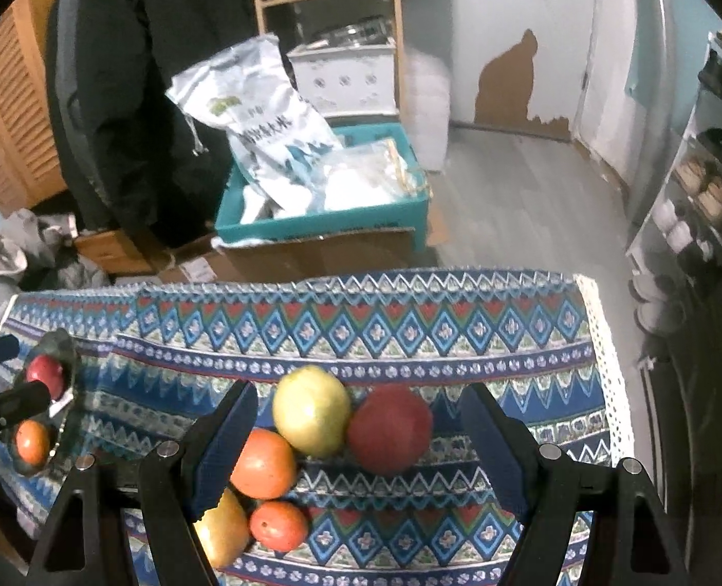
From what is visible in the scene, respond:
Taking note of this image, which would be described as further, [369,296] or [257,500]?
[369,296]

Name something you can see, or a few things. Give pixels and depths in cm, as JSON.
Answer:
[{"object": "patterned cloth", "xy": [423, 331], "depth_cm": 32.1}, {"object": "red apple", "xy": [390, 428], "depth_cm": 21.9}]

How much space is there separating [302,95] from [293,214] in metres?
0.305

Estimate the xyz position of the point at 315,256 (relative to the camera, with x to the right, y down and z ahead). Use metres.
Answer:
(-0.078, -0.063, 0.540)

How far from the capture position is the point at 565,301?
11.88 inches

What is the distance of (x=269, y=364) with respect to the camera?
31.6 centimetres

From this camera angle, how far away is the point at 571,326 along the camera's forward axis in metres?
0.290

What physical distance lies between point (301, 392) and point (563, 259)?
92.5 centimetres

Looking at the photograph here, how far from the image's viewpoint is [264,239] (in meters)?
0.496

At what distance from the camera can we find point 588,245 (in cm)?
86.9

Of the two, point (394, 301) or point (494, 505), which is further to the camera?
point (394, 301)

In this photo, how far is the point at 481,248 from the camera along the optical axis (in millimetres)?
883

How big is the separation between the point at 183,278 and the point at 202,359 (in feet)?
1.638

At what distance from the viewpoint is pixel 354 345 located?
0.322 meters

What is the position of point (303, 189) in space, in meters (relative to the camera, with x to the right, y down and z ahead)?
(-0.100, -0.181, 0.528)

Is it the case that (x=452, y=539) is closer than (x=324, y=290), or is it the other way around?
(x=452, y=539)

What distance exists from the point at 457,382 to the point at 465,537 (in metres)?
0.153

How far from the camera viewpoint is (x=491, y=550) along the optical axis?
189 mm
